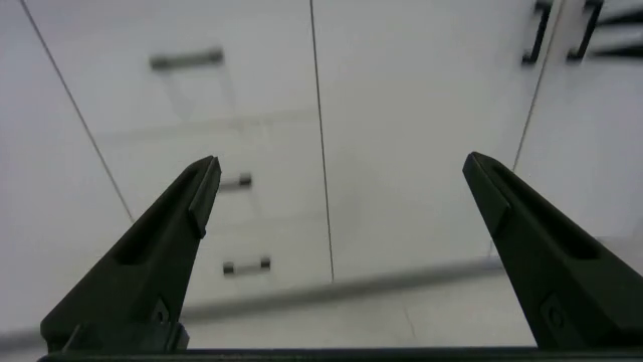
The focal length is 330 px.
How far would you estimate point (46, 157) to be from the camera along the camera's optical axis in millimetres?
562

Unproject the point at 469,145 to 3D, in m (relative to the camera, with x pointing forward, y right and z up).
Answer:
(0.632, 0.289, 0.081)

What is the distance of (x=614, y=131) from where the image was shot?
0.654 m

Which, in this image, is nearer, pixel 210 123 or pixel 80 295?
pixel 80 295

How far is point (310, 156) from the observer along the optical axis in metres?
0.605

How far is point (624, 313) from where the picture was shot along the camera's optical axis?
66mm

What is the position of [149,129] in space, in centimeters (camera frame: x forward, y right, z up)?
(55.0, -28.1, 9.7)

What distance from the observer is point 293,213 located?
67.0cm

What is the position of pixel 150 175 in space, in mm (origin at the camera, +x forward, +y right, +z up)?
(595, -302, 22)

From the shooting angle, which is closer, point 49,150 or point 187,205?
point 187,205

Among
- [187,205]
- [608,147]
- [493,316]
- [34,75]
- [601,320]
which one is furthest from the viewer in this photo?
[493,316]

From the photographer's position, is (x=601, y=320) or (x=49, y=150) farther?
(x=49, y=150)

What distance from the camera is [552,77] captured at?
57.6cm

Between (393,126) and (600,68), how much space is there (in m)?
0.375

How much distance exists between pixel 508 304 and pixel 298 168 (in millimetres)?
639

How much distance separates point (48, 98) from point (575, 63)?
86.4 cm

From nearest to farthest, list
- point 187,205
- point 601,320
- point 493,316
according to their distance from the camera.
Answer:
point 601,320 → point 187,205 → point 493,316

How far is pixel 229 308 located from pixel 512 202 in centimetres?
87.0

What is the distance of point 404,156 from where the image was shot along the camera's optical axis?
62.8 centimetres

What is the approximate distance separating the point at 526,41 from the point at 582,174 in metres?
0.346

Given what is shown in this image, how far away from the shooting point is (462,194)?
27.31 inches

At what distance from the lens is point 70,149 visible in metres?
0.557

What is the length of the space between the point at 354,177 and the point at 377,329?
0.398 m
